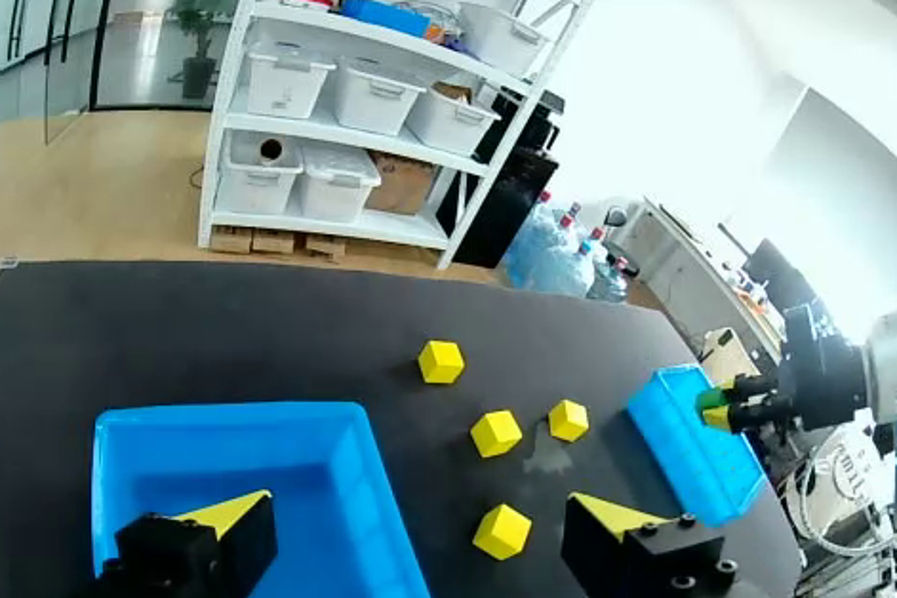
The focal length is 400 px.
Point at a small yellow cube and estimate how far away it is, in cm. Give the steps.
Pixel: (496, 435)
Edges: (475, 443), (516, 423)
Apparent size = √((516 - 475)² + (443 - 423)²) = 46 px
True size ≈ 4.1 cm
Depth = focal length · true size / apparent size = 400 · 4.1 / 46 = 35.7 cm
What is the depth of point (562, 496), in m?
0.357
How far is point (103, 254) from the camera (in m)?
1.138
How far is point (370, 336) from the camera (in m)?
0.399
